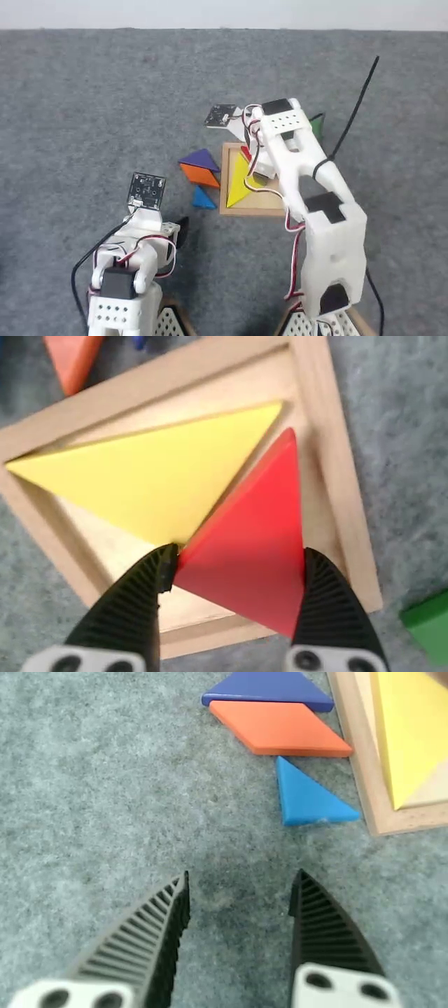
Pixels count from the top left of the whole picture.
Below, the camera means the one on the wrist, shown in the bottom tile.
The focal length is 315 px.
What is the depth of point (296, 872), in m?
0.148
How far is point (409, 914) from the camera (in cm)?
14.3
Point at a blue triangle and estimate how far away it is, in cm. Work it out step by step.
Position in the image: (304, 797)
Edge pixels: (290, 826), (320, 784)
Span in pixels = sqrt((320 - 290)**2 + (826 - 784)**2) = 52 px
Physical span ~ 2.3 cm
Depth = focal length * physical span / span in pixels = 315 * 2.3 / 52 = 13.9 cm
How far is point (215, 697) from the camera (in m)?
0.161
